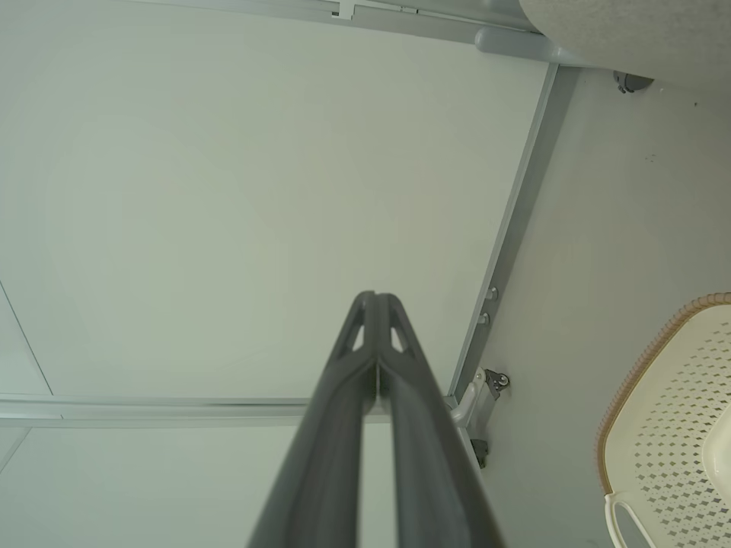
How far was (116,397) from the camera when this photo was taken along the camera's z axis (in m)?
1.045

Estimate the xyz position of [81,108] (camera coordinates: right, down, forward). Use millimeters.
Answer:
(-533, -311, 677)

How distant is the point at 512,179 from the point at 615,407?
52.7 cm

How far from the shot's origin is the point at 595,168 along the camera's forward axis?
67.4 centimetres

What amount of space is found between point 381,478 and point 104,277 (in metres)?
0.812

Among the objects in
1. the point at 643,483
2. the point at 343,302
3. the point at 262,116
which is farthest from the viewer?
the point at 343,302

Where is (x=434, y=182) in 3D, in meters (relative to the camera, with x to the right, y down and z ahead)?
(0.149, -0.198, 0.805)

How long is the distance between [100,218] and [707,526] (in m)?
1.102

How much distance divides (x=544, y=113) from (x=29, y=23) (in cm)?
95.9

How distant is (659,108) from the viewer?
1.787ft

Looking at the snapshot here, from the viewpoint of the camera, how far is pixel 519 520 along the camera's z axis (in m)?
0.877

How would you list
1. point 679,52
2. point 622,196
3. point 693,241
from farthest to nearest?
point 622,196 > point 693,241 > point 679,52

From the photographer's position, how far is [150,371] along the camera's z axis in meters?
1.007

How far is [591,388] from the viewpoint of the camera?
67.0cm

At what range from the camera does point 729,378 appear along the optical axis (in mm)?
399

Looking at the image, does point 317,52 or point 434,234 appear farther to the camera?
point 434,234

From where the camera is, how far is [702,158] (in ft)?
1.573

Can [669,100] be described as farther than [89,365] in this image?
No

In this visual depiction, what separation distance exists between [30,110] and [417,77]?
2.402 ft

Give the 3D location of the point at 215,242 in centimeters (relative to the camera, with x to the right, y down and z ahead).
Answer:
(-33.7, -7.0, 83.3)

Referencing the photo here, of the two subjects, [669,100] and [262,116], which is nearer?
[669,100]

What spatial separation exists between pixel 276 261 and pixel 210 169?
24.3 cm

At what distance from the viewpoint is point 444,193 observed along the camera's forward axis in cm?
81.9
